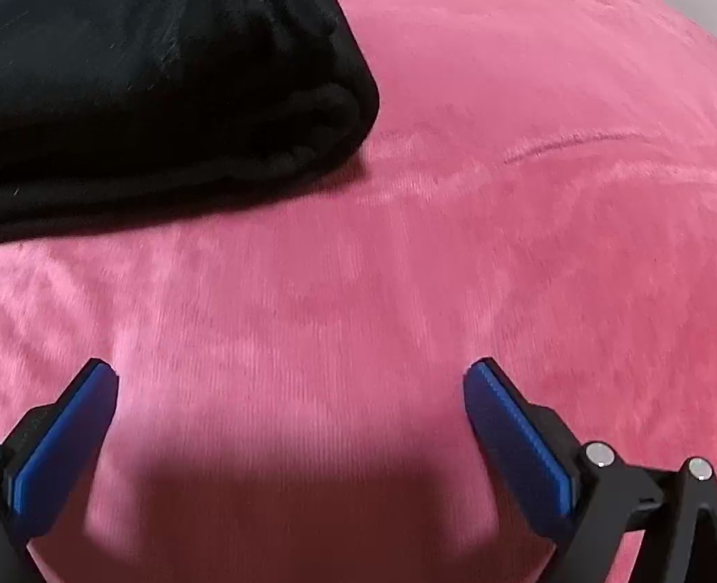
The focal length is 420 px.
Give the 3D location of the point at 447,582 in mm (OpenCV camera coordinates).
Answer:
(24, 69, 82)

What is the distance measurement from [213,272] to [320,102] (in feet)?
0.209

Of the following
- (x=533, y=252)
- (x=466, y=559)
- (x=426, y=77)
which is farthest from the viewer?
(x=426, y=77)

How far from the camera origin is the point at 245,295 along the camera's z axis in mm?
125

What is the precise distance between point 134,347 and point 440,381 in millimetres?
87

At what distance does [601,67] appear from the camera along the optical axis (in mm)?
230

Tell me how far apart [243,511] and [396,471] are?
3.8 cm

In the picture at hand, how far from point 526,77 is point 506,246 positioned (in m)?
0.121

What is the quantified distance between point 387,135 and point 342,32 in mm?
47

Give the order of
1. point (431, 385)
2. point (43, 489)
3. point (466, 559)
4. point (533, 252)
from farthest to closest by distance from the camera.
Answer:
point (533, 252)
point (431, 385)
point (466, 559)
point (43, 489)

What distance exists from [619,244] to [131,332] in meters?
0.172

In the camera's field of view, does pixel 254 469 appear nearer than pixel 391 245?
Yes

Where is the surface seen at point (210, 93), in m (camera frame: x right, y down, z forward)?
(-0.040, -0.055, 0.103)

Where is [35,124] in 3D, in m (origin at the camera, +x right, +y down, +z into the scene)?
(-0.095, -0.049, 0.091)

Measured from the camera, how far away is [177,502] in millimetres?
87

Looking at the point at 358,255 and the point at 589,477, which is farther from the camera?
the point at 358,255

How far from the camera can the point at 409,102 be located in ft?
0.537

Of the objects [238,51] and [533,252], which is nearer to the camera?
[238,51]

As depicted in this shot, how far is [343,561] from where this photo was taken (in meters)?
0.084

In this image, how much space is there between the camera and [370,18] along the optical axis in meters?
0.214

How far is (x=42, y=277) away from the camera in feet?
0.389

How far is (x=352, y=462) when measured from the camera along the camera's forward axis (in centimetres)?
9.8

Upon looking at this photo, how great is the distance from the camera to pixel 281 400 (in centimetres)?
10.7
